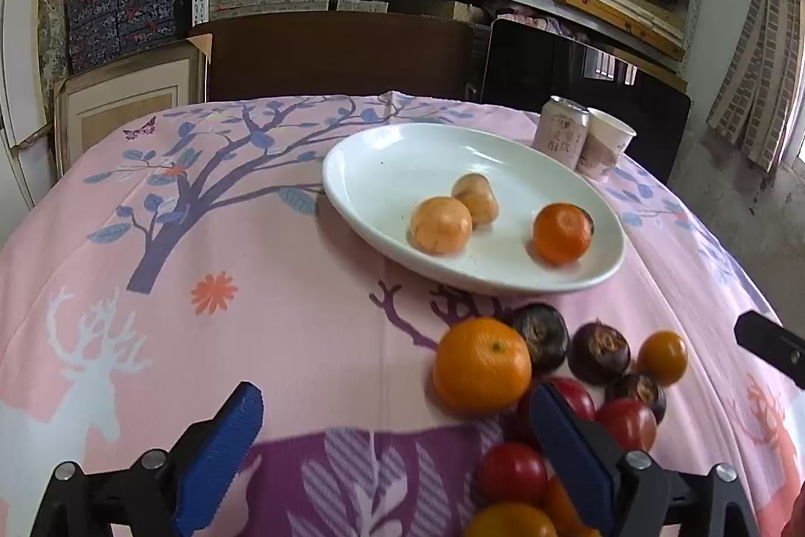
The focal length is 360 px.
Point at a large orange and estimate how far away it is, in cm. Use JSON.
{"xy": [482, 370], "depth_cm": 14.5}
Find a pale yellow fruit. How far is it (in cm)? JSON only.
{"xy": [473, 188], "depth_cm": 24.7}
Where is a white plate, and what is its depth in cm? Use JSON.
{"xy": [379, 172], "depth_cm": 31.4}
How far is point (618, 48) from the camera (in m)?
0.946
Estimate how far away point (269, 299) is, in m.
0.203
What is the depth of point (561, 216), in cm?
23.1
